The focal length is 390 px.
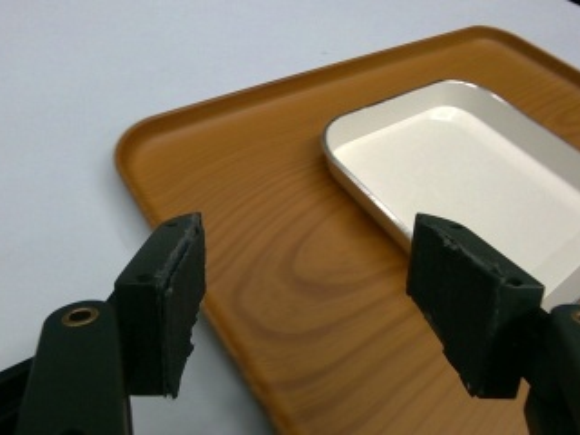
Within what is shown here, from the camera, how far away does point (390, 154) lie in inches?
9.94

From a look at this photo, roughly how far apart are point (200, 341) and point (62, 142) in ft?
0.486

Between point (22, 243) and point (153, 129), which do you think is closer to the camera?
point (22, 243)

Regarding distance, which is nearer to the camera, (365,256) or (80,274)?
(80,274)

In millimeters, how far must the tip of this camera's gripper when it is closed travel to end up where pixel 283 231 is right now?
90

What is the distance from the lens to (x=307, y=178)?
0.750 feet

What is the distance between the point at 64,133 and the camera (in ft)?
0.742

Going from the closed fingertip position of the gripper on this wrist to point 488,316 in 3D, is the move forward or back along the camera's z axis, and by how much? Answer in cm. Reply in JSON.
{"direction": "back", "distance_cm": 3.9}

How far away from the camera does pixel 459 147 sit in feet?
0.885

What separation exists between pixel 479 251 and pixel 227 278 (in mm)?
121

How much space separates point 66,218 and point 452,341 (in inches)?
7.17

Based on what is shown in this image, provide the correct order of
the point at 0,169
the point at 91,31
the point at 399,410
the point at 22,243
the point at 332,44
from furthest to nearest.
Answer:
the point at 332,44, the point at 91,31, the point at 0,169, the point at 22,243, the point at 399,410

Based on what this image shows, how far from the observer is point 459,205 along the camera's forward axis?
234 millimetres

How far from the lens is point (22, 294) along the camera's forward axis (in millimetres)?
163

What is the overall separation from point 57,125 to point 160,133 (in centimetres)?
6.4

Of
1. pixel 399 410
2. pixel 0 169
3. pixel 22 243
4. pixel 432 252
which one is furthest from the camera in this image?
pixel 0 169

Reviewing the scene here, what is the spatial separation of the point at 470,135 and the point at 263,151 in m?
0.150

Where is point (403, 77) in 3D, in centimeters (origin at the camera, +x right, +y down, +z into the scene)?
(9.0, -11.2, 31.7)

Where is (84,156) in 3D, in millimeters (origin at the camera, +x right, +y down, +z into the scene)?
(-117, -35, 217)

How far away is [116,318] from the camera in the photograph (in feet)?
0.217

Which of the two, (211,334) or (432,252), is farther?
(211,334)

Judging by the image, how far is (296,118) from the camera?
0.261 meters

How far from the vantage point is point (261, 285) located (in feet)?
0.594

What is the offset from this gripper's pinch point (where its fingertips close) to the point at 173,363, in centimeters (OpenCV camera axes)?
(-2.8, 2.1, -4.0)

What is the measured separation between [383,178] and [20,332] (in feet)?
0.652

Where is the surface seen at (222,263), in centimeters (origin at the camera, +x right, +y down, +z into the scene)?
(-3.2, 2.2, 18.5)

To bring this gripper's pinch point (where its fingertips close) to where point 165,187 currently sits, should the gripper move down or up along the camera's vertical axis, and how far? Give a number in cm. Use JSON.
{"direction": "up", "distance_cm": 2.2}
